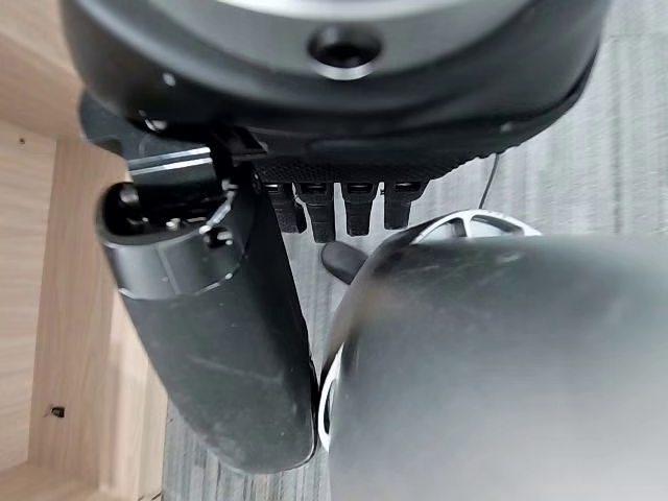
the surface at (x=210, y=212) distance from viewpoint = 6 centimeters
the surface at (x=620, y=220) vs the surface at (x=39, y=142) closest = the surface at (x=620, y=220)
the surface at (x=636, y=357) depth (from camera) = 5 centimeters
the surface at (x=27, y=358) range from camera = 58 centimeters
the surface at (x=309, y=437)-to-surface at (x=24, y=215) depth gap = 48 centimeters
